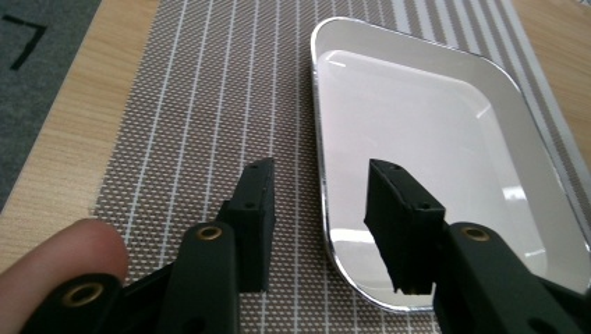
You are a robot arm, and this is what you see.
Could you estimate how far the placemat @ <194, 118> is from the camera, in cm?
Looks like 13.3 cm.

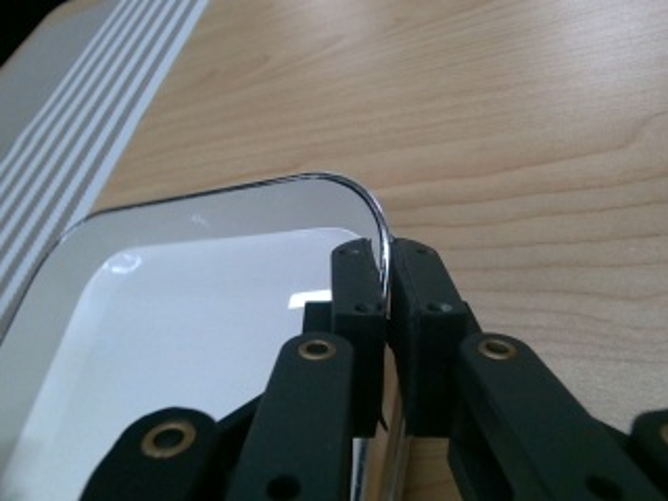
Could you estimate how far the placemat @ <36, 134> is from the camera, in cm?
Looks like 36.5 cm.

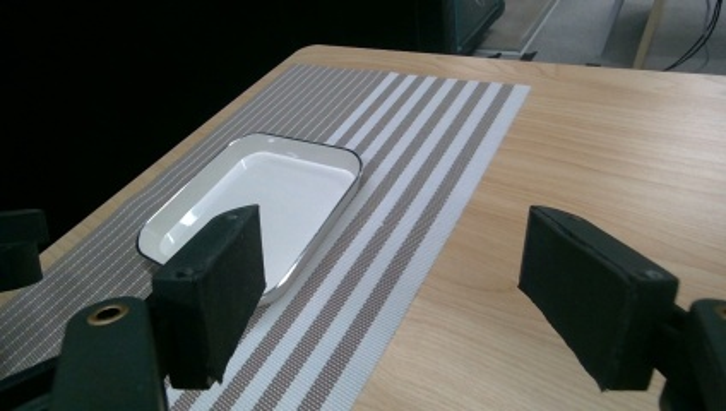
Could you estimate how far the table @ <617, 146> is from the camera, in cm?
Looks like 26.9 cm.

